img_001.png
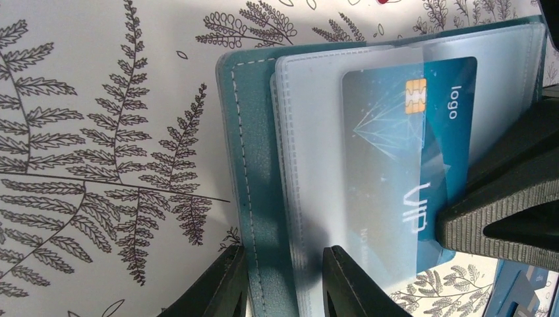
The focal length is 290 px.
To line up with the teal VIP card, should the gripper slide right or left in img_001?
Right
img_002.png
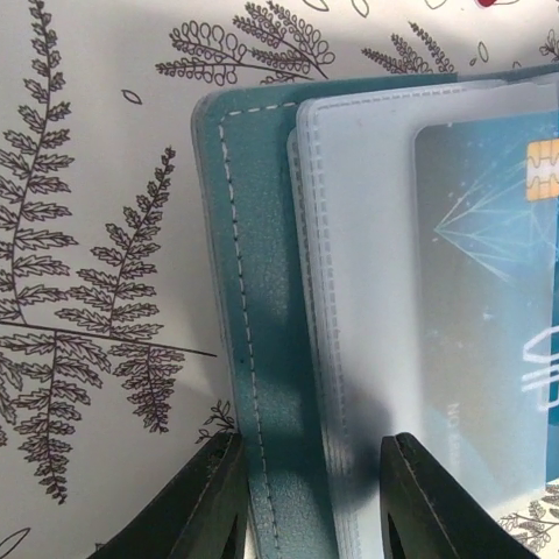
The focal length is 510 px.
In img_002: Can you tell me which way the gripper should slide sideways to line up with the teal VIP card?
Right
